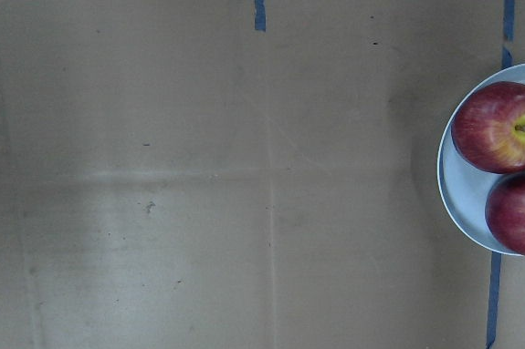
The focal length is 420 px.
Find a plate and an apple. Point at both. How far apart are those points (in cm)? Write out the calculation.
Plate: pixel (466, 186), depth ≈ 41.8 cm
Apple: pixel (500, 127), depth ≈ 34.7 cm
Gap in the image plane ≈ 4.3 cm
Depth gap = 41.8 − 34.7 = 7.1 cm
Distance = √(gap in the image plane² + depth gap²) = √(4.3² + 7.1²) = 8.3 cm
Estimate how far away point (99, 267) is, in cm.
43.5
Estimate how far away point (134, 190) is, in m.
0.42
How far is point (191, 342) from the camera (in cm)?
45.0
